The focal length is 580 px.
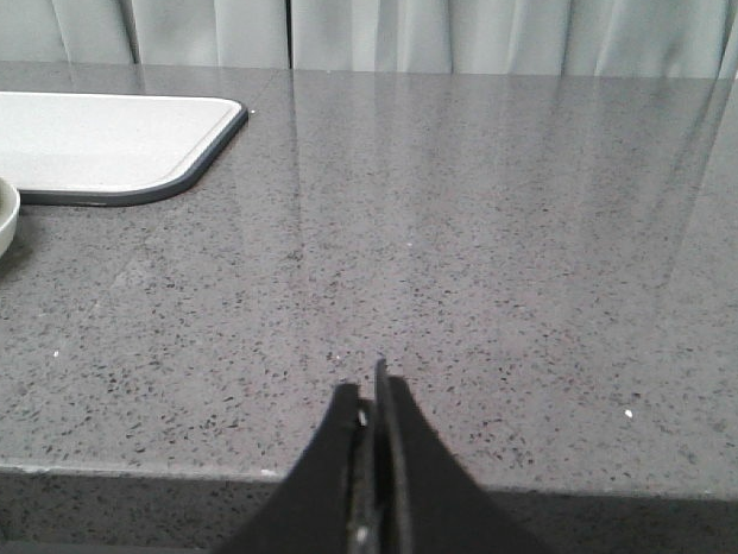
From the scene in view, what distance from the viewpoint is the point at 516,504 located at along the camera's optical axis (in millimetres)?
191

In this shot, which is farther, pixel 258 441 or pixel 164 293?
pixel 164 293

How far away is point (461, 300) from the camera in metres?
0.281

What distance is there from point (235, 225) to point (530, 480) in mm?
223

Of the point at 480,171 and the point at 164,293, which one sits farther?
the point at 480,171

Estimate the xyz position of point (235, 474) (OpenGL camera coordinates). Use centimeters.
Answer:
(-4.3, -6.4, -19.1)

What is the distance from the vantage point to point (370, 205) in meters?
0.374

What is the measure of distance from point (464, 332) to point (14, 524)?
0.182 m

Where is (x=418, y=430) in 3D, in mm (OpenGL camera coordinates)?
(8, -24, -92)

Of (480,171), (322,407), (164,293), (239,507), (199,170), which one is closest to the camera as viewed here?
(239,507)

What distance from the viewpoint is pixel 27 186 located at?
37.1 cm

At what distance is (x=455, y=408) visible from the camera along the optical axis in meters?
0.219

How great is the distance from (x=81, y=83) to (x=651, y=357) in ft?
2.049

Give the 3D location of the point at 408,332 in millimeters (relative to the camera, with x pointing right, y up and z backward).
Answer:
(17, -24, -258)

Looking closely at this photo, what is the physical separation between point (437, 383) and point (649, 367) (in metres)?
0.088

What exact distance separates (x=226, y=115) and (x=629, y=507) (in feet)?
1.430

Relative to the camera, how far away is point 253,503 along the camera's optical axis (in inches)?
7.58

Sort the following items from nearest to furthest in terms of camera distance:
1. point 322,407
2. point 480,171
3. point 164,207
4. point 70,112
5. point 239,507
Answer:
1. point 239,507
2. point 322,407
3. point 164,207
4. point 480,171
5. point 70,112

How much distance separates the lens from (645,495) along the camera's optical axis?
0.618 feet

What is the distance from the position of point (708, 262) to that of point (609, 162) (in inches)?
6.12

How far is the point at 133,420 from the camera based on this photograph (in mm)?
209

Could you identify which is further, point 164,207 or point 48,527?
point 164,207

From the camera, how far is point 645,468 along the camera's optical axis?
197 mm
